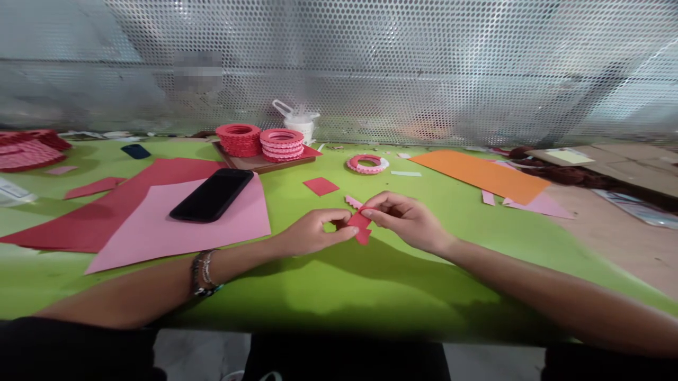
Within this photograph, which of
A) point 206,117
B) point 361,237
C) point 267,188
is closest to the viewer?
point 361,237

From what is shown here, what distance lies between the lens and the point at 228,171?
37.8 cm

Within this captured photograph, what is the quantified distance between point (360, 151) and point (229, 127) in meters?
0.409

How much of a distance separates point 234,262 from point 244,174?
0.264 meters

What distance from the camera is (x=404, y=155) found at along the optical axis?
575 mm

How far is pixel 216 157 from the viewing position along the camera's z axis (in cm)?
48.0

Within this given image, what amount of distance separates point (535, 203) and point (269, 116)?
111.5 cm

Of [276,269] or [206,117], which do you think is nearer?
[276,269]

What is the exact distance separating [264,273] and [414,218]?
0.202 meters

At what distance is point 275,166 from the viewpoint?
17.50 inches

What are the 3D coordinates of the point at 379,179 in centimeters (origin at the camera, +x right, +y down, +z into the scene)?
(11.7, -3.6, 43.1)

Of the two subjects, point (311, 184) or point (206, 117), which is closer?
point (311, 184)

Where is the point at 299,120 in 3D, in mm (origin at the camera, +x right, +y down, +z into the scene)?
(-107, -286, 523)

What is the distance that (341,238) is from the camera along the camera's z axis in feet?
0.633

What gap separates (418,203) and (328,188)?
221 mm

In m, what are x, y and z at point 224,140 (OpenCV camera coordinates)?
(-0.288, -0.172, 0.441)

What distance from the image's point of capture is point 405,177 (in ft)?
1.453

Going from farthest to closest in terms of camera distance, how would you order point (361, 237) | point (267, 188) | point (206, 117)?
1. point (206, 117)
2. point (267, 188)
3. point (361, 237)

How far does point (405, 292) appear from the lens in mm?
198

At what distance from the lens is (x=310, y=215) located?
0.669ft

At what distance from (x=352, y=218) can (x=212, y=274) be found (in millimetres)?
169

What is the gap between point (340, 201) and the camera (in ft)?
1.124
